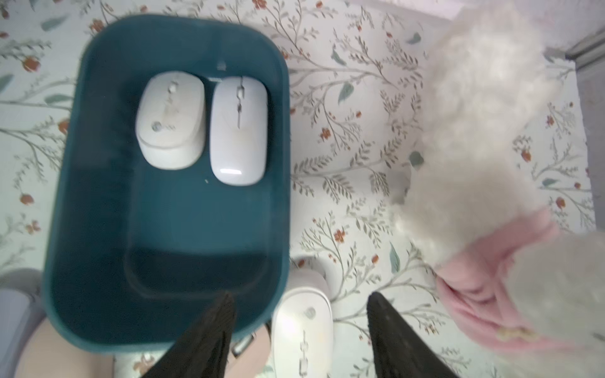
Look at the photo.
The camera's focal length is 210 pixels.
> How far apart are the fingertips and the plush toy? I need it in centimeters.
13.4 cm.
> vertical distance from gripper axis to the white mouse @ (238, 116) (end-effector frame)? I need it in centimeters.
Up: 5.0 cm.
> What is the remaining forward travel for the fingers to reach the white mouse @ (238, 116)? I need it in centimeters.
16.4 cm.
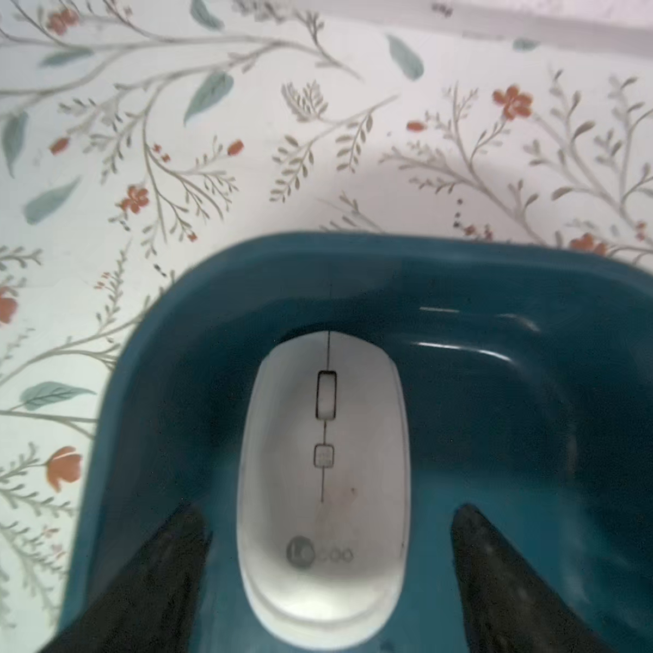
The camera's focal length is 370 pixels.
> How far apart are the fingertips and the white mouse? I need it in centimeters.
2.8 cm.
